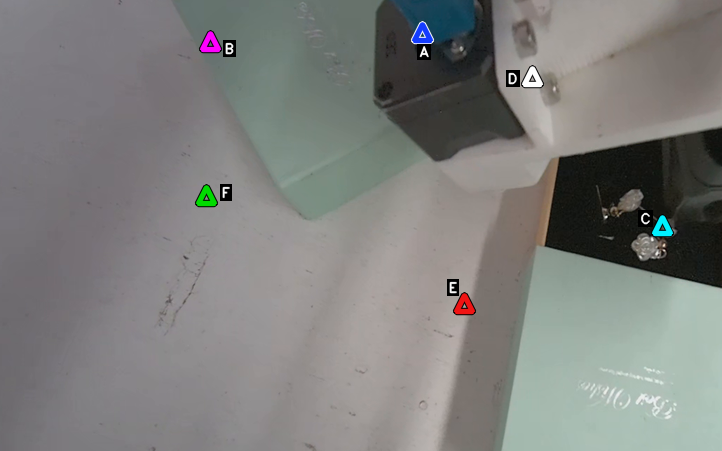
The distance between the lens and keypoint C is 18.3 cm.
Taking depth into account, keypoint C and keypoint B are 19.9 cm apart.
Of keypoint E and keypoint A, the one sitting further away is keypoint E.
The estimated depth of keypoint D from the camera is 9.9 cm.
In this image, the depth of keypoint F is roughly 22.9 cm.
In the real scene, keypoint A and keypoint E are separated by 12.8 cm, point to point.
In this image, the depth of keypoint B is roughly 20.6 cm.
